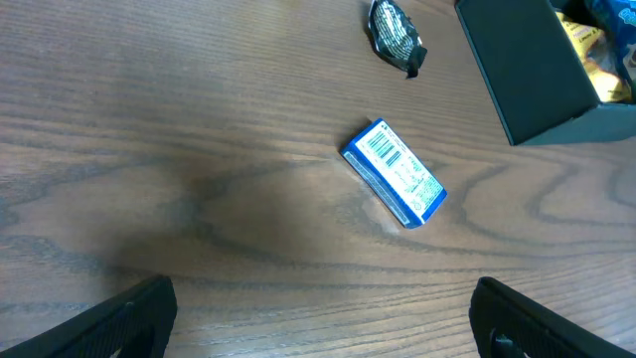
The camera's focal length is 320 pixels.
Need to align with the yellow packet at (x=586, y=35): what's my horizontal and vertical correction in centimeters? 30.0 right, 6.0 up
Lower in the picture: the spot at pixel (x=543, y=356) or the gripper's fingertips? the spot at pixel (x=543, y=356)
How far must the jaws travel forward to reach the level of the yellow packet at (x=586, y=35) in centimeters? 32.6
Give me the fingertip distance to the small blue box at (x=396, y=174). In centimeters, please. 14.6
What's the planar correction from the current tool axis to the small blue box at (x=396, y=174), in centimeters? 5.3 right, 2.4 down
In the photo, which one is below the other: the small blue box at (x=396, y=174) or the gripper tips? the gripper tips
